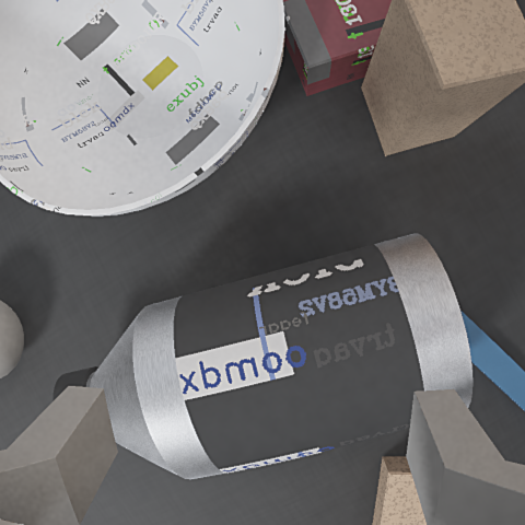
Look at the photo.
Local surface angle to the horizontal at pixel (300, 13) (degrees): 0°
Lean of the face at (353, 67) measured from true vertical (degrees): 0°
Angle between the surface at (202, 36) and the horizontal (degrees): 33°
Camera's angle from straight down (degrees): 5°
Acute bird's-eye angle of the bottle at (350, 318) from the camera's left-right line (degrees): 15°
